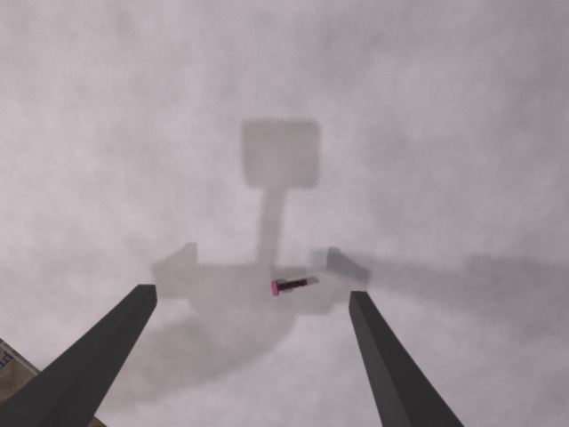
the spot at pixel (129, 114) camera range: 19 centimeters
the bolt at (286, 286) camera range: 22 centimeters
the spot at pixel (508, 263) camera range: 23 centimeters
the spot at pixel (193, 350) camera range: 25 centimeters
the spot at pixel (428, 121) camera range: 19 centimeters
the spot at pixel (299, 268) camera range: 22 centimeters
